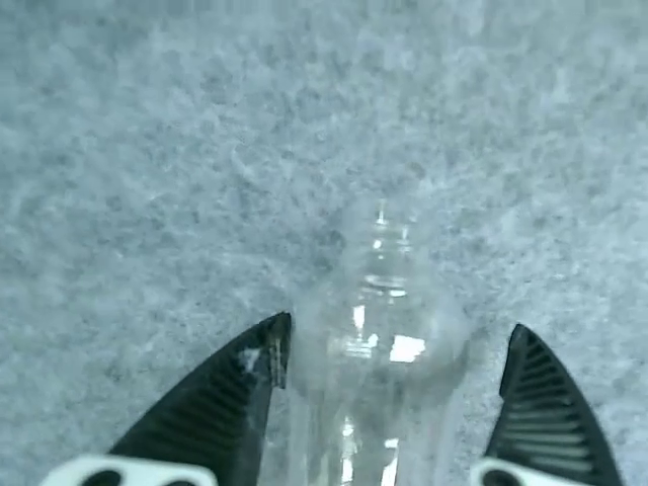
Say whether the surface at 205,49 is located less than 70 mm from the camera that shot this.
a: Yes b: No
b
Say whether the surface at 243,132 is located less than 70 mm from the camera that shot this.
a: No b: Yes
a
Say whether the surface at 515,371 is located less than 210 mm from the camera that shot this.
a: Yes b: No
a
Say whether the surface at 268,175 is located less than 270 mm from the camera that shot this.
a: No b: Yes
b
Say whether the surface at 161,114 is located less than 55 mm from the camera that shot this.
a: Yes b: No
b
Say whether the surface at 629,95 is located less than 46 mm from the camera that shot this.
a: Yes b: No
b
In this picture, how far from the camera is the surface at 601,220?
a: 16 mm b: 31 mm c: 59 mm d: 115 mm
d
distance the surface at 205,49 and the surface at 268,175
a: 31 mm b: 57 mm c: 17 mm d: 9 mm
a
